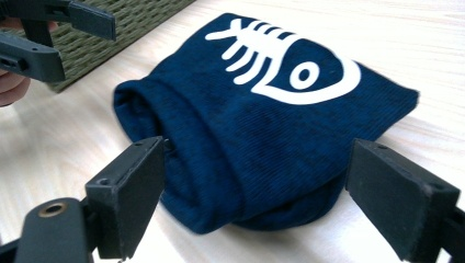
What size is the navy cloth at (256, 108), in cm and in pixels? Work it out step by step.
True span: about 15.3 cm
Edges: (170, 212), (312, 42)
Apparent span = sqrt((312 - 170)^2 + (212 - 42)^2) = 222 px
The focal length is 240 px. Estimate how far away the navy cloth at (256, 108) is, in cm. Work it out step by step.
Depth = focal length * true span / apparent span = 240 * 15.3 / 222 = 16.5 cm
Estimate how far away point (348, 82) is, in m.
0.150
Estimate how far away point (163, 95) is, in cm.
18.4
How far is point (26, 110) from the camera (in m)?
0.330
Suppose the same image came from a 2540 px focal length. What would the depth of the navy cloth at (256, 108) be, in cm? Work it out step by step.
Depth = focal length * true span / apparent span = 2540 * 15.3 / 222 = 175.1 cm
